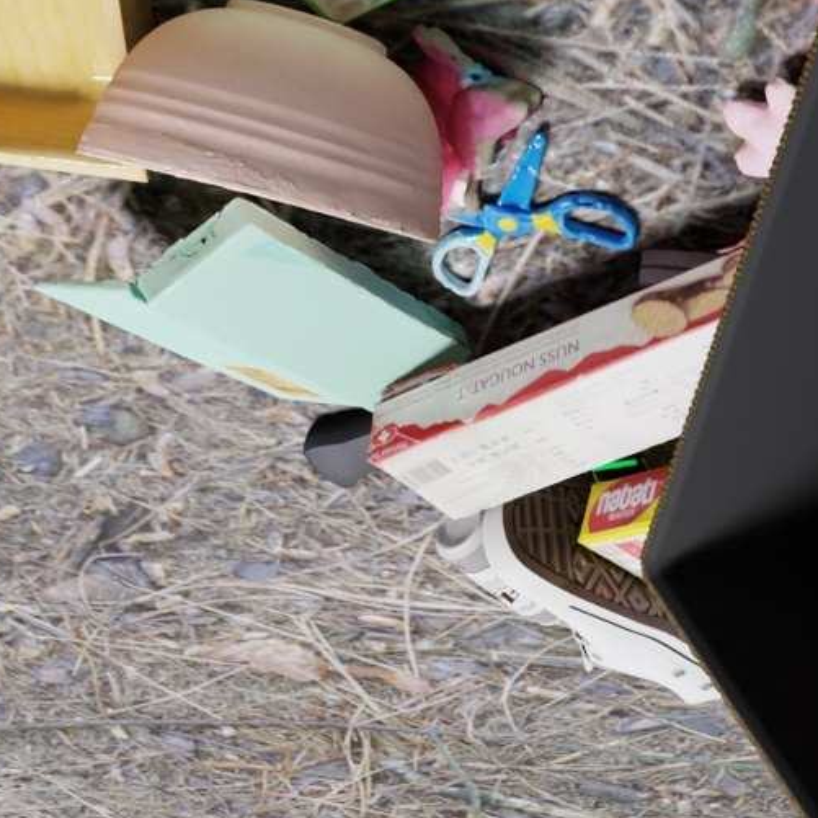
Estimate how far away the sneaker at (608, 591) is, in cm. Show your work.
Opposite edges: (565, 482), (699, 704)
Actual size across the line of sight ≈ 16.6 cm
Size in pixels = sqrt((699 - 565)^2 + (704 - 482)^2) = 259 px
Focal length ≈ 1500 px
Depth = focal length * actual size / size in pixels = 1500 * 16.6 / 259 = 96.1 cm
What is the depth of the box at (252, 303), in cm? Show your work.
Opposite edges: (36, 287), (468, 355)
Actual size across the line of sight ≈ 22.0 cm
Size in pixels = sqrt((468 - 36)^2 + (355 - 287)^2) = 437 px
Depth = focal length * actual size / size in pixels = 1500 * 22.0 / 437 = 75.5 cm
